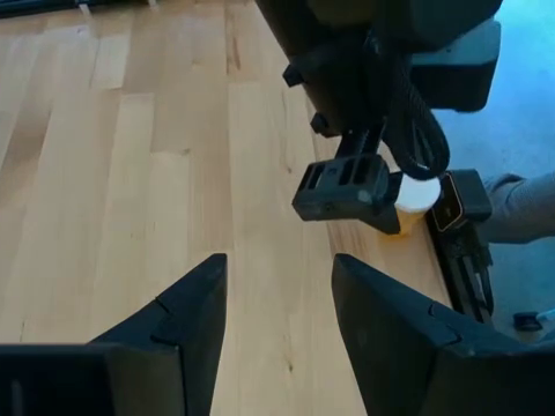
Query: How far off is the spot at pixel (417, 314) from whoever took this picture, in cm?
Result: 7.2 cm
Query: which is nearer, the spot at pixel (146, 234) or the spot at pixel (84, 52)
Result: the spot at pixel (146, 234)
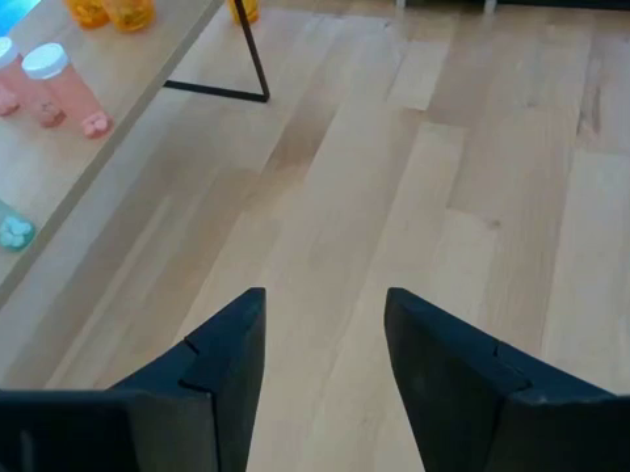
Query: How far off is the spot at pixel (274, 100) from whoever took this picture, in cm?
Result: 50.2 cm
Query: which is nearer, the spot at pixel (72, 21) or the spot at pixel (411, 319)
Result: the spot at pixel (411, 319)
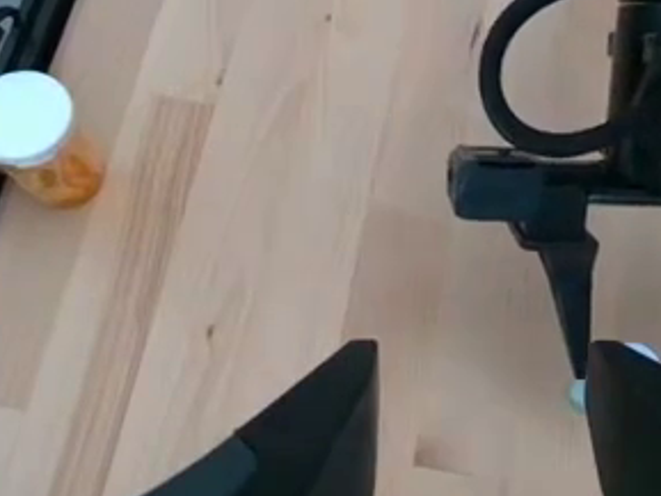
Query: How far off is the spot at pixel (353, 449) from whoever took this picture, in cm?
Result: 8.8 cm
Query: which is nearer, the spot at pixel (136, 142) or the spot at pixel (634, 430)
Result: the spot at pixel (634, 430)
